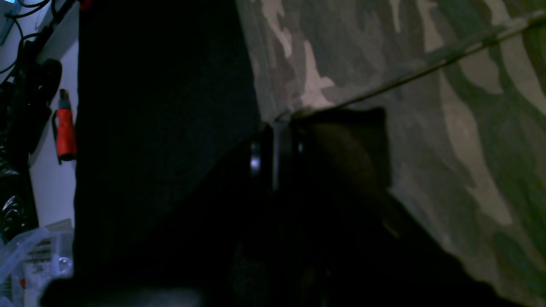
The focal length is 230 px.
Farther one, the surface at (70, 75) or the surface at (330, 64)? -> Of the surface at (70, 75) and the surface at (330, 64), the more distant from the viewpoint is the surface at (70, 75).
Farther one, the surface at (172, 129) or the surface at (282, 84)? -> Of the surface at (172, 129) and the surface at (282, 84), the more distant from the viewpoint is the surface at (172, 129).
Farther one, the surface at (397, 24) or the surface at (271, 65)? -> Of the surface at (397, 24) and the surface at (271, 65), the more distant from the viewpoint is the surface at (271, 65).
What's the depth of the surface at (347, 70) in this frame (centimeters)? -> Along the camera's viewing axis, the surface at (347, 70) is 12.5 cm out.
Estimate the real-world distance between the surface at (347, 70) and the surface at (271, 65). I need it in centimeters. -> The direct distance between the surface at (347, 70) and the surface at (271, 65) works out to 5.3 cm.
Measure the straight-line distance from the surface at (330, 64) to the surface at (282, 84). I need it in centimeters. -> The estimated distance from the surface at (282, 84) to the surface at (330, 64) is 3.2 cm.
